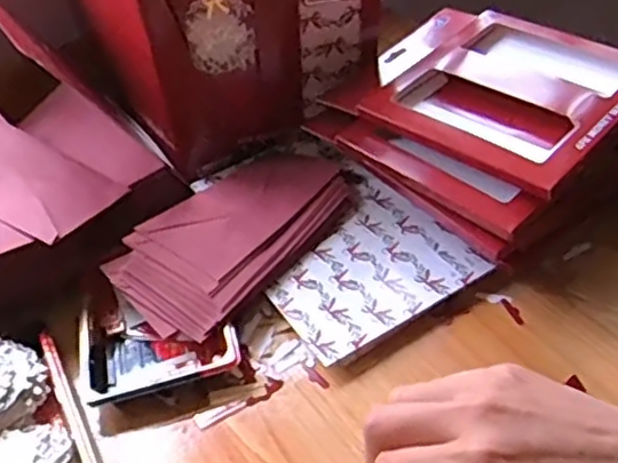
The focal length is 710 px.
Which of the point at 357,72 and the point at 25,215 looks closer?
the point at 25,215

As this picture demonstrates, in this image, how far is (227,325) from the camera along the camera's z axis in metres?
0.542

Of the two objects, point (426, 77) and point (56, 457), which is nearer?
point (56, 457)

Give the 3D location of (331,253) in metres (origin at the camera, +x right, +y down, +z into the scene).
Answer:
(0.019, 0.018, 0.601)

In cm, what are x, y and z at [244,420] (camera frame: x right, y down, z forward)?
(-4.6, 13.4, 50.8)

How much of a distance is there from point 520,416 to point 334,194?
0.394m

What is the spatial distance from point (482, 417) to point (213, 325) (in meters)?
0.295

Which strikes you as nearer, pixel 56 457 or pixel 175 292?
pixel 56 457

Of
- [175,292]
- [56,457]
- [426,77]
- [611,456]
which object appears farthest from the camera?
[426,77]

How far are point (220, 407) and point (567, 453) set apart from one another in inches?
11.70

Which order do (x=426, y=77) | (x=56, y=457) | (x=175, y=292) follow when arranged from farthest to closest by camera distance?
(x=426, y=77) > (x=175, y=292) > (x=56, y=457)

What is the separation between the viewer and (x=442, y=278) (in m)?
0.564

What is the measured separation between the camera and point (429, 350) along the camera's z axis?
1.735 ft

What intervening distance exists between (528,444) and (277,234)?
36.3cm

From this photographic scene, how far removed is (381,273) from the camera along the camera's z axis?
57.7 cm

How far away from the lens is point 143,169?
62.4cm

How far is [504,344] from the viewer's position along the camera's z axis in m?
0.527

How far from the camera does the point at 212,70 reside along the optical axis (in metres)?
0.640

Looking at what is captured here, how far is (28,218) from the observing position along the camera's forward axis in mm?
573

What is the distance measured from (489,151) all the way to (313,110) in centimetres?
21.5

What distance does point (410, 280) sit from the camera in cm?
56.7

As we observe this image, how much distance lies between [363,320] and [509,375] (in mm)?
239

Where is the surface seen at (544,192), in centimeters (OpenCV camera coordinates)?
(16.7, -2.8, 49.9)
